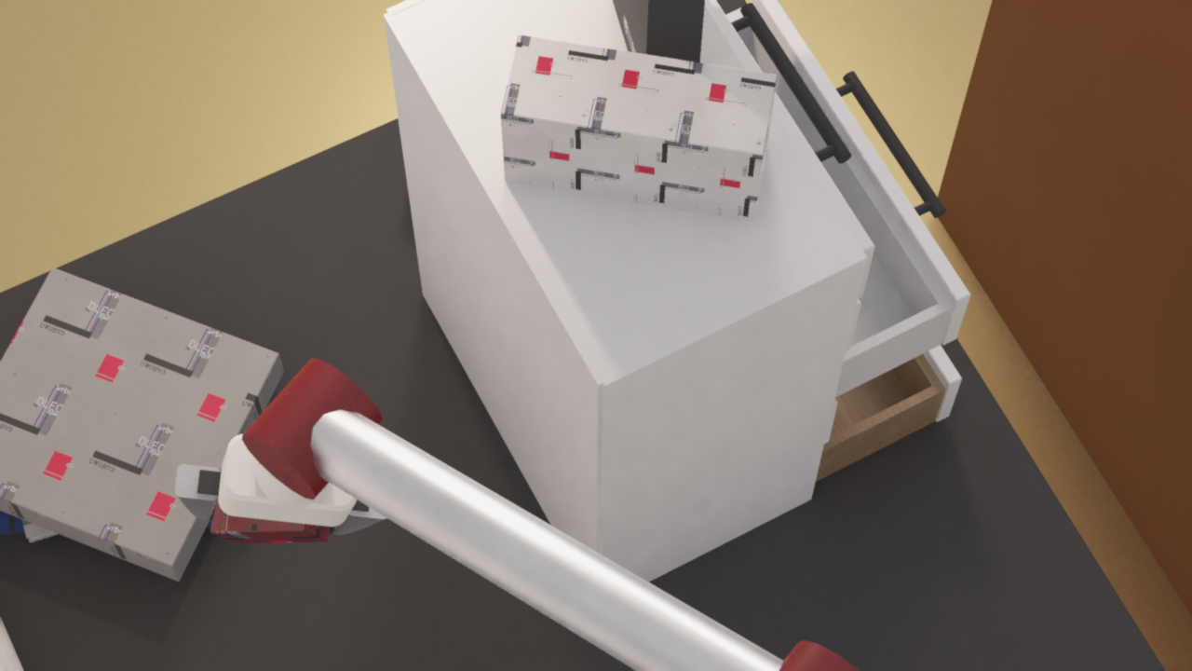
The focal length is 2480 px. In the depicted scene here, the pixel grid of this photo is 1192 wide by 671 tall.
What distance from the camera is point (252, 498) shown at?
1705 mm

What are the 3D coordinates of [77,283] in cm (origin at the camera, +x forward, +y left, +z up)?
(206.8, 43.2, 4.3)

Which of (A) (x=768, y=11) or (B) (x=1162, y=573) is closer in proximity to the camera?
(A) (x=768, y=11)

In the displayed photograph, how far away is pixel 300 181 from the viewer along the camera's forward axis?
2182 millimetres

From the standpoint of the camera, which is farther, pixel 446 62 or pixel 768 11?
pixel 768 11

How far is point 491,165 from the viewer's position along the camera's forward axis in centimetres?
167.5

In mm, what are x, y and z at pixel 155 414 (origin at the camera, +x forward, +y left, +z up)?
(2020, 358, -64)

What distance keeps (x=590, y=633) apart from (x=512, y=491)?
0.644 metres

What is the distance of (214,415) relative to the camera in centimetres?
202.0

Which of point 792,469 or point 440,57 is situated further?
point 792,469

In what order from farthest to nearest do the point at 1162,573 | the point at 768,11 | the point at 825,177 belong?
1. the point at 1162,573
2. the point at 768,11
3. the point at 825,177

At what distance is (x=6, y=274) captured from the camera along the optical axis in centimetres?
302.7

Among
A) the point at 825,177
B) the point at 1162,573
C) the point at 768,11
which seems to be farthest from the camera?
the point at 1162,573

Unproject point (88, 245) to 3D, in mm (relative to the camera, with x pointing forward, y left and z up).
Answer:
(3043, 622, 110)

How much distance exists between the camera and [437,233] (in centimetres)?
192.6

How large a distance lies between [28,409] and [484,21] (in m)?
0.561

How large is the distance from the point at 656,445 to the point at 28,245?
1495 millimetres

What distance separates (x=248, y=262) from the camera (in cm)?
214.9

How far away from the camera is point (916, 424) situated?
6.778 ft

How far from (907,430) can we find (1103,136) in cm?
58.4

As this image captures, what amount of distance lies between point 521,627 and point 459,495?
1.766 feet

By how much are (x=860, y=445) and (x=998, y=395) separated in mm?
963

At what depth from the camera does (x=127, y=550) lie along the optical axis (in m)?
1.977
